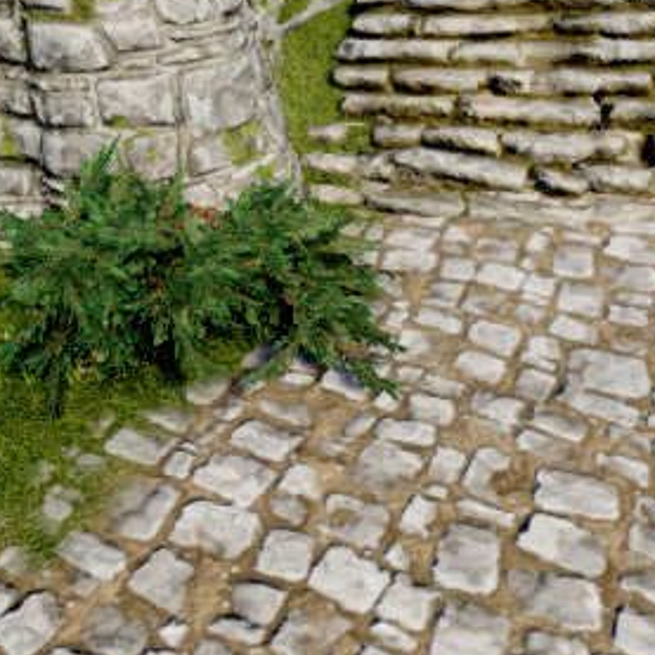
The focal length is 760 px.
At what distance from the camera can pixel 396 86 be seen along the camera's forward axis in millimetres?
7157

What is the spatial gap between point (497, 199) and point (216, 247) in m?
2.80

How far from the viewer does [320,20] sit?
7.89m

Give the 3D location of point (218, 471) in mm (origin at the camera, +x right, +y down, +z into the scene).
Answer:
(-588, 756, 4276)

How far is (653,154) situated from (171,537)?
4.92 meters

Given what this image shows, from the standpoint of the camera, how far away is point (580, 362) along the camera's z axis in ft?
16.3

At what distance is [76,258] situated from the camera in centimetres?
428

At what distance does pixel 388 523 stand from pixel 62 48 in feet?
12.5

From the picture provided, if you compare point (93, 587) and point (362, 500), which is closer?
point (93, 587)

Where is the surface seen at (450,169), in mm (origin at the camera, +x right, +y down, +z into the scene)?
(1065, -1390, 6391)

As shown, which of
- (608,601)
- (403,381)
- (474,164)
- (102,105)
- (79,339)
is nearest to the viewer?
(608,601)

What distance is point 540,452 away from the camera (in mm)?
4360

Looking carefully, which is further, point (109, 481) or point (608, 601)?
point (109, 481)

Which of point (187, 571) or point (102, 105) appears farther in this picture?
point (102, 105)

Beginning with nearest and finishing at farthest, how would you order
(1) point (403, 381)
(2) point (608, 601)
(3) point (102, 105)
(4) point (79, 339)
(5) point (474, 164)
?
(2) point (608, 601)
(4) point (79, 339)
(1) point (403, 381)
(3) point (102, 105)
(5) point (474, 164)

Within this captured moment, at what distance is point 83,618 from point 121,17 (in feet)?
12.1

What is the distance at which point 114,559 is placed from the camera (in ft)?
12.6

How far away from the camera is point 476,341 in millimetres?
5150

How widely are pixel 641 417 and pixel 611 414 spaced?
18 cm

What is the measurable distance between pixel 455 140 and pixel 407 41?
149 cm

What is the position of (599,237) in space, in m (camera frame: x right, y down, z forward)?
(2.16, -0.73, 5.90)

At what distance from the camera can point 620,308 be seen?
5.32 meters

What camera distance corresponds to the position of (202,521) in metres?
4.01
